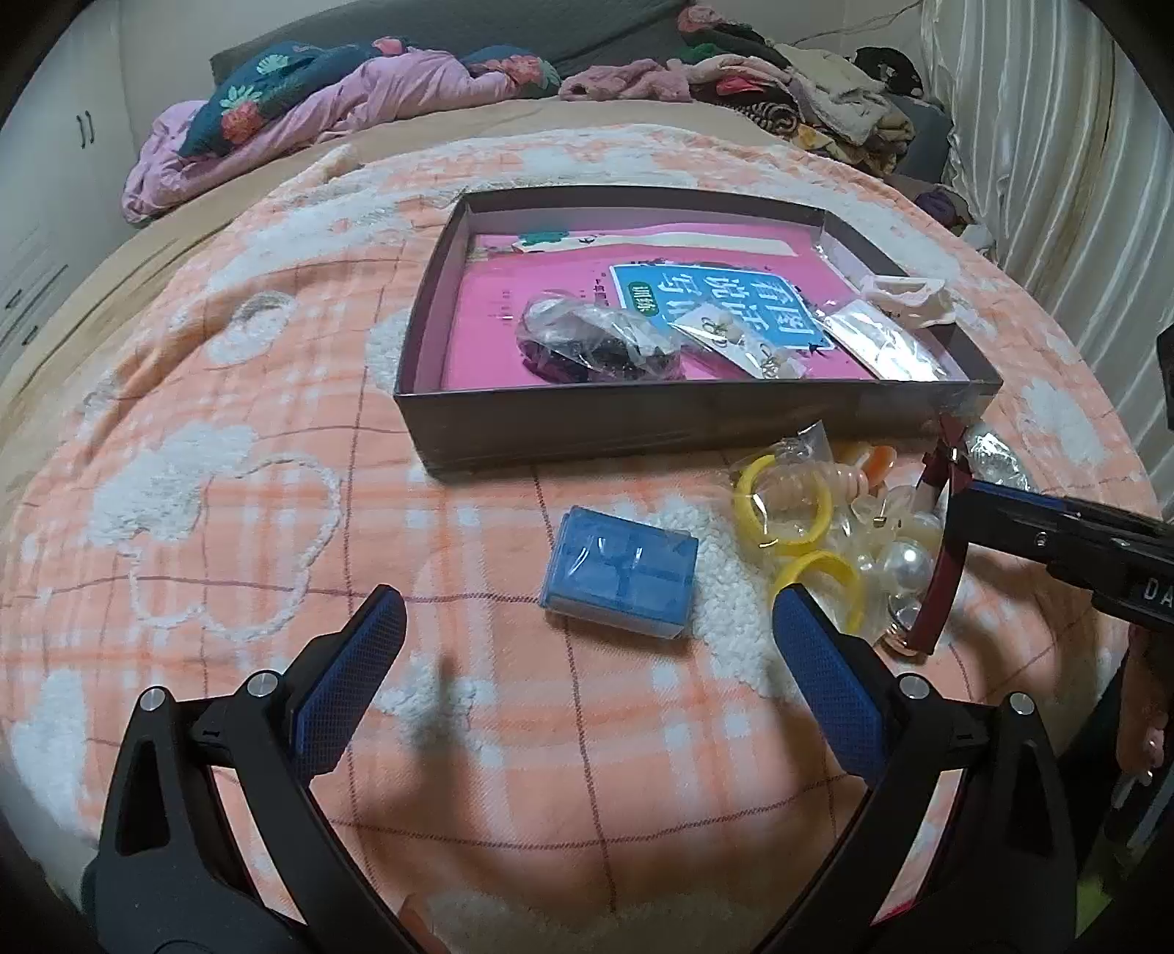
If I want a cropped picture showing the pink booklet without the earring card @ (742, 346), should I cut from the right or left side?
Right.
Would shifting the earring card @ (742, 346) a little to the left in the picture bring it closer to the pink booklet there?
Yes.
